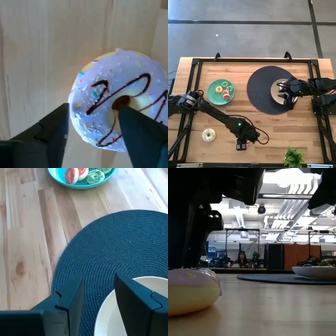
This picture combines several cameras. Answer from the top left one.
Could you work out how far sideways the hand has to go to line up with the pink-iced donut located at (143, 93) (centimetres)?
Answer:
3.5 cm right
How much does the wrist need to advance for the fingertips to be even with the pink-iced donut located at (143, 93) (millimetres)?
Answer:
7 mm
